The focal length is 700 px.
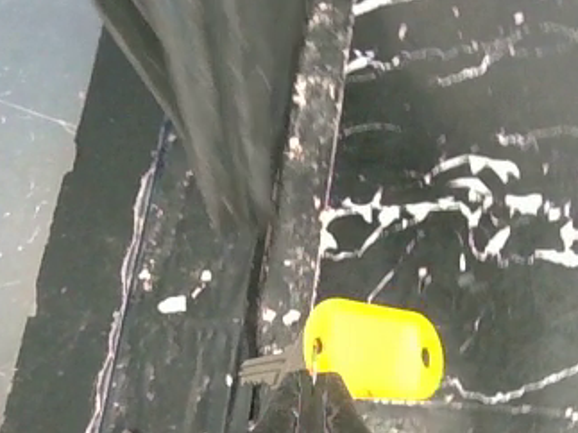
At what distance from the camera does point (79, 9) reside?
1.438ft

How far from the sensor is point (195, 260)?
0.340 metres

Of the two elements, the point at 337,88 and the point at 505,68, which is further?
the point at 337,88

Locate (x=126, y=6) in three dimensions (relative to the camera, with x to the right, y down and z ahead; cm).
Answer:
(-3.8, -4.9, 17.4)

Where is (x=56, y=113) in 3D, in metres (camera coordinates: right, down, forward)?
(-0.131, -0.057, 0.409)

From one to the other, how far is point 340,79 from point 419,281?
0.115 metres

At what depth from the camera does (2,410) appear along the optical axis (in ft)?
1.115

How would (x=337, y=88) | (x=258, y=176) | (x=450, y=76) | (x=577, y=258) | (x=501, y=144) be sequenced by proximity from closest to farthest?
1. (x=258, y=176)
2. (x=577, y=258)
3. (x=501, y=144)
4. (x=450, y=76)
5. (x=337, y=88)

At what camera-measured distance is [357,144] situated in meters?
0.332

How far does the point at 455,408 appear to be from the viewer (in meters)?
0.266

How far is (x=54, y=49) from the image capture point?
43.2 centimetres

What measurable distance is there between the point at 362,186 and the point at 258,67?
0.192 metres

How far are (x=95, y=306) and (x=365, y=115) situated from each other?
0.524 ft

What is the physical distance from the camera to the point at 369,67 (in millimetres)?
347

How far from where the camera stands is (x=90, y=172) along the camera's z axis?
15.05 inches

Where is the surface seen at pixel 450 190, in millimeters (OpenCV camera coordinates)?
(70, -11, 305)

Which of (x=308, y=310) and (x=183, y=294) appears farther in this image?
(x=183, y=294)

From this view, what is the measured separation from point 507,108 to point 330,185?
0.280 ft

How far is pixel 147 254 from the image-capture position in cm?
35.0

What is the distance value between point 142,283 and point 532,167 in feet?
0.619

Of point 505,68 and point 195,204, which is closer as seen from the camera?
point 505,68

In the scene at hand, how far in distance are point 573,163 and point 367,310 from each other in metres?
0.171

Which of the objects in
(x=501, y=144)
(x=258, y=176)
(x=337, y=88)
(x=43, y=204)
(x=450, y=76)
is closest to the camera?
(x=258, y=176)
